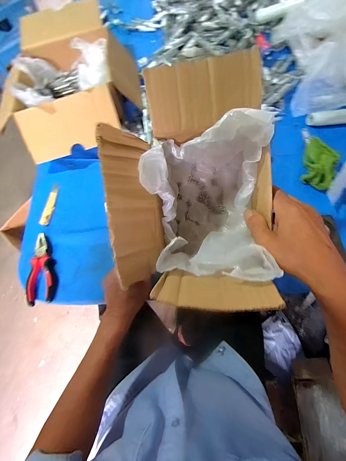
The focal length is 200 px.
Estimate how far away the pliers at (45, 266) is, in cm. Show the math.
Opposite edges: (44, 233), (30, 306)
Real size parallel to the image plane ≈ 16.6 cm
Apparent size = √((44 − 30)² + (306 − 233)²) = 74 px
Depth = focal length × real size ÷ apparent size = 200 × 16.6 ÷ 74 = 44.9 cm
